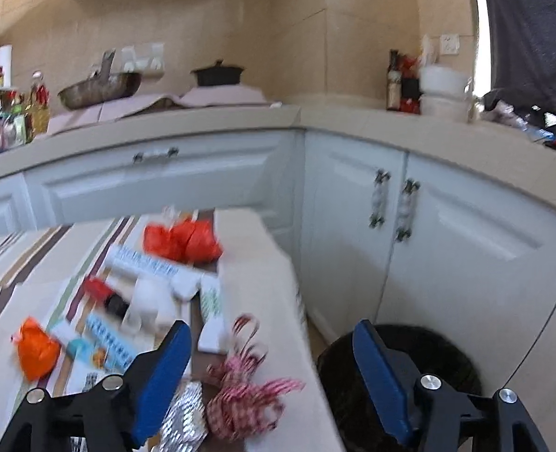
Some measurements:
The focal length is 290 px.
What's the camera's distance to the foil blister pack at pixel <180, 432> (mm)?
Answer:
About 126 mm
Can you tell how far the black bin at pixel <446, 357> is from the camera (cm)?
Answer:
About 39.7 cm
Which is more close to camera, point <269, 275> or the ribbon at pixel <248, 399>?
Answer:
The ribbon at pixel <248, 399>
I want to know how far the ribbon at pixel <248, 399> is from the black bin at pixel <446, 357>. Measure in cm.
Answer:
About 42.5 cm
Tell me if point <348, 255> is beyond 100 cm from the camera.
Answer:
No
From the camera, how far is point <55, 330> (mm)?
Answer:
About 202 mm
